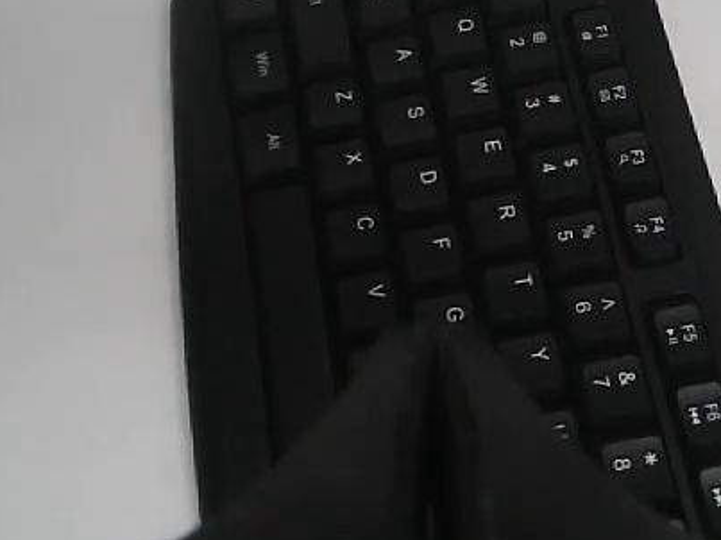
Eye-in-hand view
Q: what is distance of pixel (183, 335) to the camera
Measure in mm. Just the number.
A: 252
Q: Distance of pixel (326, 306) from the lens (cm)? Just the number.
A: 23.1
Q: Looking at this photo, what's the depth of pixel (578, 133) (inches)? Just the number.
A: 9.1
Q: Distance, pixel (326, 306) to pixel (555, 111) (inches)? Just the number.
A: 3.2
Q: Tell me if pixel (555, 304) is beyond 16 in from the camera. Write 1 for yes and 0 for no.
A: 0
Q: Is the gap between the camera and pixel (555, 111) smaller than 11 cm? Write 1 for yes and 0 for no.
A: 0
